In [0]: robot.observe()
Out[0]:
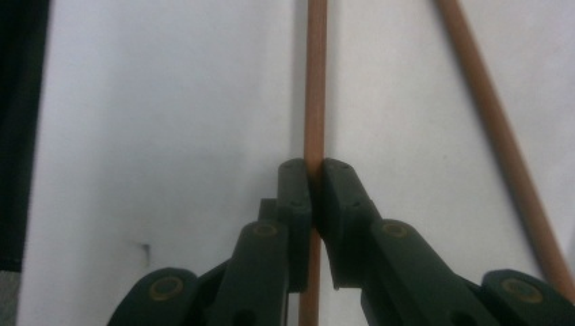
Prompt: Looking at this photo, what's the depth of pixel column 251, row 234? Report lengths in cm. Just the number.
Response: 6.5

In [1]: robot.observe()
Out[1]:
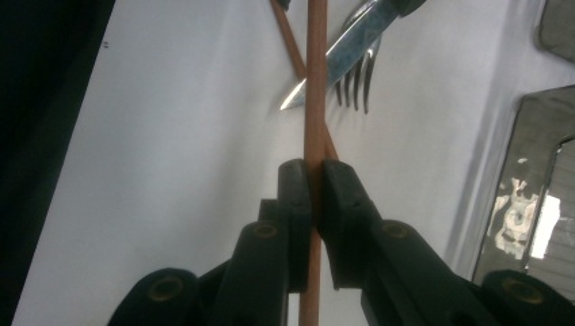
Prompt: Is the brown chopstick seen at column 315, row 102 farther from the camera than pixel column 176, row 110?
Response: no

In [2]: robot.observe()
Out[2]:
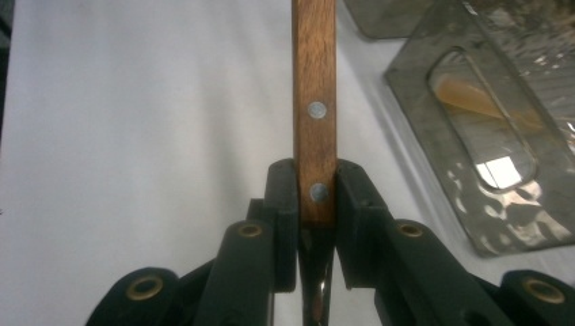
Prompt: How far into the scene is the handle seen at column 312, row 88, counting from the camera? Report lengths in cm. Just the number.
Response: 8.3

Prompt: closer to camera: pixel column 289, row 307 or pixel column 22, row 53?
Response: pixel column 289, row 307

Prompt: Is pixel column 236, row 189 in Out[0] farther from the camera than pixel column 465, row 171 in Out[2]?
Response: no

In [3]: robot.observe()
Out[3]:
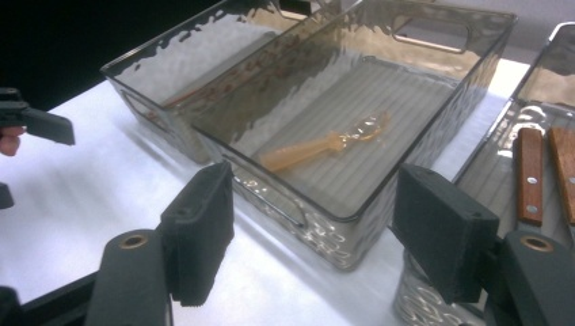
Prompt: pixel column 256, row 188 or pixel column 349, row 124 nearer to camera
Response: pixel column 256, row 188

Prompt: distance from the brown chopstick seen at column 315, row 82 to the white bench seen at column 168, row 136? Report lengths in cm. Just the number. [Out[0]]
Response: 6.0

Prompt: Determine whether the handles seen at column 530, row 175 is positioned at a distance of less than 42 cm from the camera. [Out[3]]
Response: yes

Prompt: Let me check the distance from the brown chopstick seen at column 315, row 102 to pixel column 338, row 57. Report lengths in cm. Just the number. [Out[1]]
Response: 8.2

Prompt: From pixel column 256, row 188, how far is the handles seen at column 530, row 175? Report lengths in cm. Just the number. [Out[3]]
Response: 20.8

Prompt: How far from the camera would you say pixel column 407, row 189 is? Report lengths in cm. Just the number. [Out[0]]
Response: 12.3

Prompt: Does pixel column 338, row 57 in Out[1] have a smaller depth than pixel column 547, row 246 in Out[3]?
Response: no

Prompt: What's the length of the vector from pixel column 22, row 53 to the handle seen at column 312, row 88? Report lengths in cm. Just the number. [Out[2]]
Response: 18.7

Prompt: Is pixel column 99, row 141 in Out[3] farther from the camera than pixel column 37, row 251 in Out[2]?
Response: yes

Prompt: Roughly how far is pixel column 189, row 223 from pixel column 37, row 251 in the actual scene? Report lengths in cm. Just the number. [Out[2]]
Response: 6.5

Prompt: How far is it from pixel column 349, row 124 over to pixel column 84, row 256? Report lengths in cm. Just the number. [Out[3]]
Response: 27.9

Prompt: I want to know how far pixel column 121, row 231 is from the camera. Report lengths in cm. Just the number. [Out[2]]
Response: 14.2

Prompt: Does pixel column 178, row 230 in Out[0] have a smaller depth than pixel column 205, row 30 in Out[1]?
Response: yes

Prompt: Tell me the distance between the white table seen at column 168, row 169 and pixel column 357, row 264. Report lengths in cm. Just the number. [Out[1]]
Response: 11.0

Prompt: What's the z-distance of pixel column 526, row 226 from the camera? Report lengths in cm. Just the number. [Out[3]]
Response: 20.5

